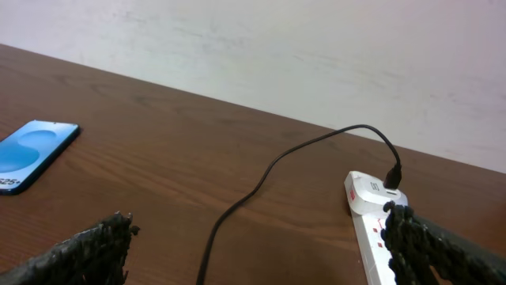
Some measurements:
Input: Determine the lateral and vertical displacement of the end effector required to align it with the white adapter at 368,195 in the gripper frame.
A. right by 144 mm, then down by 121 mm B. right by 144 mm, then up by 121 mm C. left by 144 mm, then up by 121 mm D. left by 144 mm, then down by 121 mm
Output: A
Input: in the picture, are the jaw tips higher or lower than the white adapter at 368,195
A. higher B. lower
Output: B
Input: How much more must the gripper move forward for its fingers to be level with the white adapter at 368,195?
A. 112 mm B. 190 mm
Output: B
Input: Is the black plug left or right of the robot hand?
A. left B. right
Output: B
